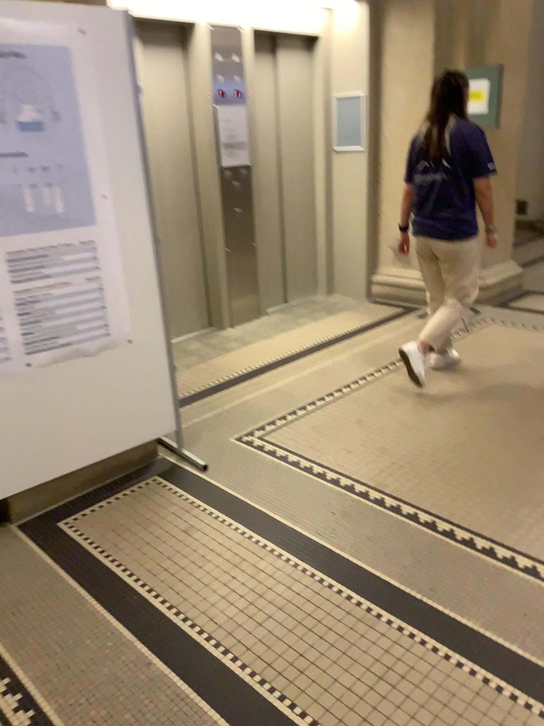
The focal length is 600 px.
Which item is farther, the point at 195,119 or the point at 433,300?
the point at 195,119

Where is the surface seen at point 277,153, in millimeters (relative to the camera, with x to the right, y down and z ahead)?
(56, -1655, 4961)

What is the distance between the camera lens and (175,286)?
4.73 metres

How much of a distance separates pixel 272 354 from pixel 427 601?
255 centimetres

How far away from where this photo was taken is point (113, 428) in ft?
8.90

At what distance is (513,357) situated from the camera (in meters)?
4.02

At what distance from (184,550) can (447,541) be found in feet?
3.26

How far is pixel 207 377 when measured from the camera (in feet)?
13.1

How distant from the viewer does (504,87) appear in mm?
4223

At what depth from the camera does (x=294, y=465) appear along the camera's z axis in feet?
9.36

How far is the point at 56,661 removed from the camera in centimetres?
183

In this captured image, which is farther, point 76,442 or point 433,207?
point 433,207

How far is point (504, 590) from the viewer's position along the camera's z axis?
1995 mm

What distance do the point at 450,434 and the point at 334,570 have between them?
3.90 ft

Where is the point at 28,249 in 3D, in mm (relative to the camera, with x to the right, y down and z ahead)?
(-912, -397, 2275)

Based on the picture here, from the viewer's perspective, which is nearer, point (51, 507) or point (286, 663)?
point (286, 663)

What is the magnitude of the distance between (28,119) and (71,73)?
24 centimetres

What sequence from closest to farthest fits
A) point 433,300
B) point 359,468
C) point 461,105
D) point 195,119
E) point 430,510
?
point 430,510 < point 359,468 < point 461,105 < point 433,300 < point 195,119

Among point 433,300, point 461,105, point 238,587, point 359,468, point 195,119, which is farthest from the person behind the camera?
point 195,119

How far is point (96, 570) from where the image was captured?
7.25ft

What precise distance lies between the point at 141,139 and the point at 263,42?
101 inches

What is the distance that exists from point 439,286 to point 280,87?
7.47 ft

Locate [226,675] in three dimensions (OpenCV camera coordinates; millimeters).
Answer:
(-127, 923, 1746)
